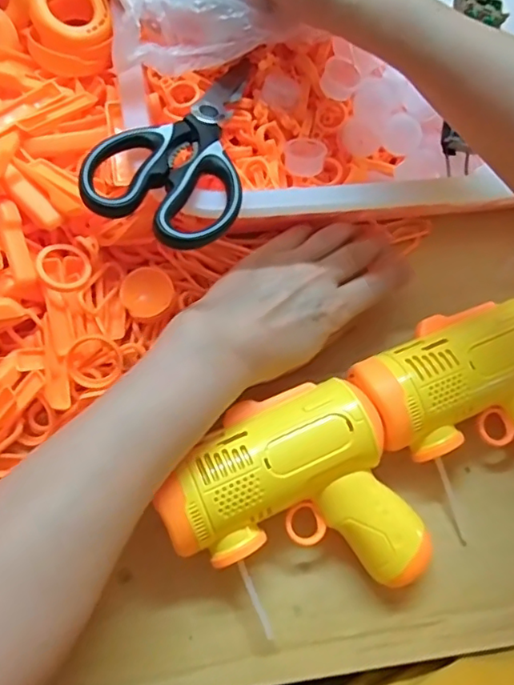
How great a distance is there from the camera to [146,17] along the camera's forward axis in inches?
13.69

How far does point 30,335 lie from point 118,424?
0.418 ft

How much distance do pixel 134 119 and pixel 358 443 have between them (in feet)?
0.79

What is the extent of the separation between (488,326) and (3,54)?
375 mm

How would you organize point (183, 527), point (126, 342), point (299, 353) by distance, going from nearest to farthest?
point (183, 527)
point (299, 353)
point (126, 342)

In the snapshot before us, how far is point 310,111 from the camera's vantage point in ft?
1.32

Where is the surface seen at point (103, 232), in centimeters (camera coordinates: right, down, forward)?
(-10.4, -7.5, 37.3)

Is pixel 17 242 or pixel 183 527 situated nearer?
pixel 183 527

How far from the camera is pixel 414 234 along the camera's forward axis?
0.44m

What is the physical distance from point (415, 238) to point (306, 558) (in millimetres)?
247

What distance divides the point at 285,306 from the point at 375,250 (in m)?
0.09

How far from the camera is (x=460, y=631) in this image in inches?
13.99

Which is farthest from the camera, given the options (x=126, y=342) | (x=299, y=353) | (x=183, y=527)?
(x=126, y=342)

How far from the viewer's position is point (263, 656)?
0.34 metres

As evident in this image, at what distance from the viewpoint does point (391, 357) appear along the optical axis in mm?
352

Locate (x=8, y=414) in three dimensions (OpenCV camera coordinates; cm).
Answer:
(-15.1, 4.3, 34.1)

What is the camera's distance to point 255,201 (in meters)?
0.35

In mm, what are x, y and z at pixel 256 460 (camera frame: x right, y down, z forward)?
(-1, 64, 314)

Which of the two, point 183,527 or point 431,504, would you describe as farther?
point 431,504

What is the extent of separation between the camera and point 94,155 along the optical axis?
0.991 ft

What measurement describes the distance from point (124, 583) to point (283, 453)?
0.409 feet

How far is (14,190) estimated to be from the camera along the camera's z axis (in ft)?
1.12
